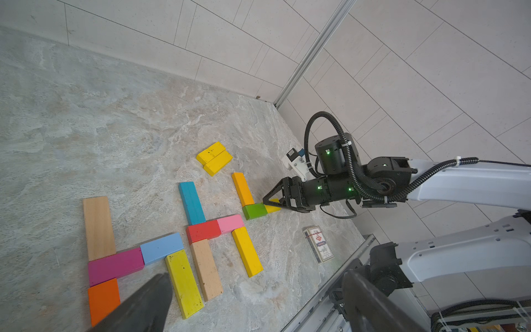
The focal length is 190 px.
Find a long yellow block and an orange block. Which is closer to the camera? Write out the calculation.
Long yellow block: at (240, 183), depth: about 47.2 cm
Orange block: at (104, 295), depth: about 23.0 cm
Compare the depths: 23.0 < 47.2
Closer to the camera: orange block
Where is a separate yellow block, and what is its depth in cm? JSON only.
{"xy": [213, 151], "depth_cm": 47.4}
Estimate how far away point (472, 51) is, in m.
0.521
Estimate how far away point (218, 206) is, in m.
0.414
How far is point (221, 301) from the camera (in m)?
0.312
